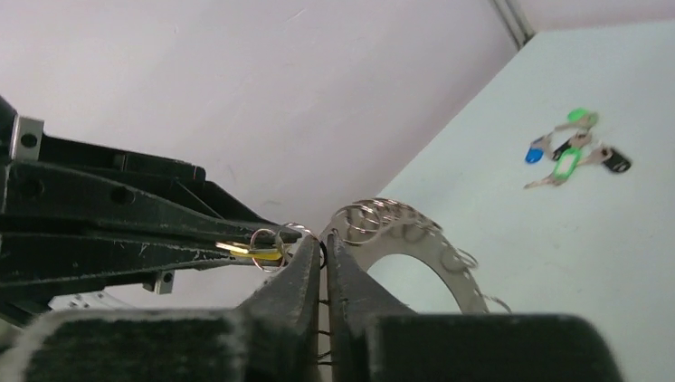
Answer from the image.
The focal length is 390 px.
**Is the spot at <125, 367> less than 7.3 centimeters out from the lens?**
Yes

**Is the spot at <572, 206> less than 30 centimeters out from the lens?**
No

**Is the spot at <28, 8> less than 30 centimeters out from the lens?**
No

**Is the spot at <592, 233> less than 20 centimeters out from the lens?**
No

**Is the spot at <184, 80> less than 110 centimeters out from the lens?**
Yes

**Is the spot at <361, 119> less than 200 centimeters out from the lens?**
Yes

